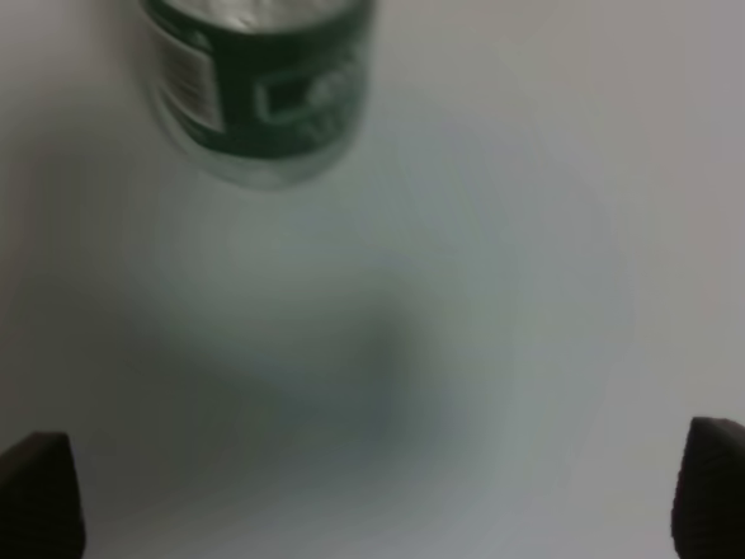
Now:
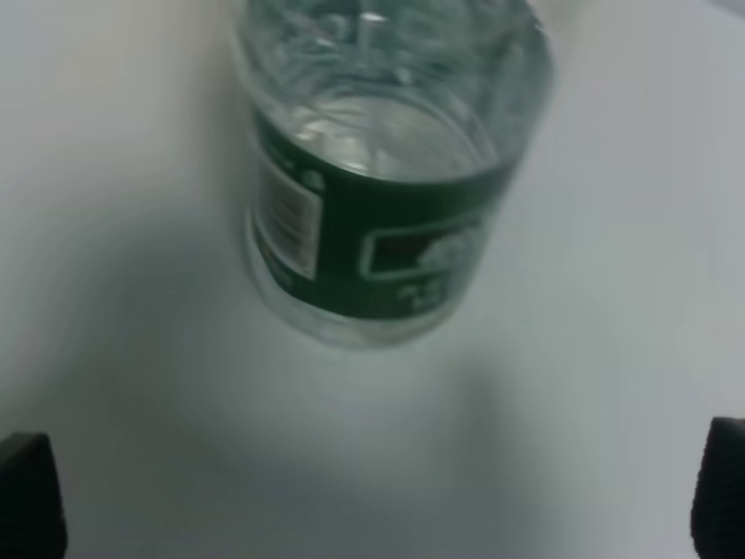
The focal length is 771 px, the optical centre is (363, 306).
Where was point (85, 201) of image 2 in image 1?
out of view
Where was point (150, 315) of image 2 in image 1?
[87, 187]
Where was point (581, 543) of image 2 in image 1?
[491, 318]
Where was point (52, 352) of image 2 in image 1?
[7, 234]
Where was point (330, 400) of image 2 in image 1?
[265, 238]
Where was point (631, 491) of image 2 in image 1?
[528, 269]
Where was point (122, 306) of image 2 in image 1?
[59, 183]
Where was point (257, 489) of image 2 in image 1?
[215, 322]
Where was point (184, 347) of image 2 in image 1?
[125, 211]
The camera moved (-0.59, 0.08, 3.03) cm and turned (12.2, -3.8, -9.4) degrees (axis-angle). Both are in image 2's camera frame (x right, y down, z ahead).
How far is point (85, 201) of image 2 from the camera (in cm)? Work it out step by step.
Same point in image 1: out of view, so can't triangulate
Depth by eye ≈ 24.7 cm
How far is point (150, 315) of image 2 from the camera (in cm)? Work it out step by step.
Same point in image 1: (87, 187)
Lens distortion: small
Without the rotation = (87, 187) rotated by (-12.2, 3.8, 9.4) degrees = (156, 314)
Disparity in x = 156 − 150 = 6 px, too small to triangulate
Depth by eye ≈ 22.3 cm
